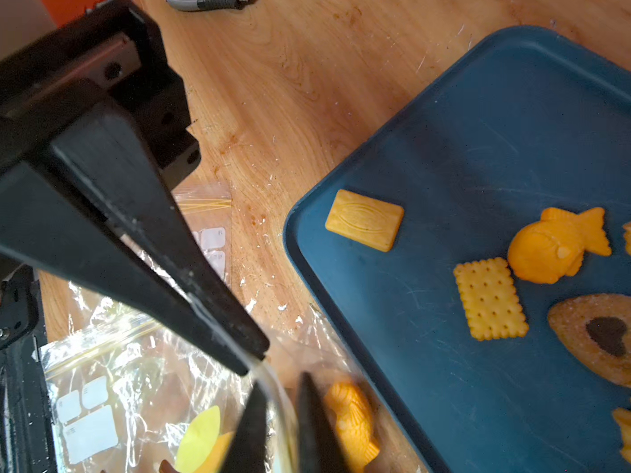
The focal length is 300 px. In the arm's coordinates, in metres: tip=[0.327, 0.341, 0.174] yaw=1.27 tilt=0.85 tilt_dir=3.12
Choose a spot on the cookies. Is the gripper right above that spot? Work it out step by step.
Cookies: at (351, 418)
Going straight down, the gripper lands at: (345, 357)
Error right in the picture ≈ 0.005 m
Error up in the picture ≈ -0.035 m
Picture right, in the arm's axes = (cos(yaw), sin(yaw)) = (cos(1.27), sin(1.27)) = (0.296, 0.955)
Picture up, in the arm's axes = (-sin(yaw), cos(yaw)) = (-0.955, 0.296)
Move = error right · picture right + error up · picture up = 0.005 · (0.296, 0.955) + (-0.035) · (-0.955, 0.296) = (0.035, -0.006) m
New position = tip + move = (0.327, 0.341) + (0.035, -0.006) = (0.362, 0.335) m
Length of the move = √(0.035² + (-0.006)²) = 0.036 m
Lined up (within 0.02 m)? 0.036 ≥ 0.02, so no
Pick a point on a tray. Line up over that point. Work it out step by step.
Tray: at (467, 145)
Going straight down, the gripper lands at: (345, 357)
Error right in the picture ≈ 0.109 m
Error up in the picture ≈ 0.152 m
Picture right, in the arm's axes = (cos(yaw), sin(yaw)) = (cos(1.27), sin(1.27)) = (0.296, 0.955)
Picture up, in the arm's axes = (-sin(yaw), cos(yaw)) = (-0.955, 0.296)
Move = error right · picture right + error up · picture up = 0.109 · (0.296, 0.955) + 0.152 · (-0.955, 0.296) = (-0.113, 0.149) m
New position = tip + move = (0.327, 0.341) + (-0.113, 0.149) = (0.214, 0.490) m
Length of the move = √((-0.113)² + 0.149²) = 0.187 m
Lined up to begin with (within 0.02 m)? 0.187 ≥ 0.02, so no
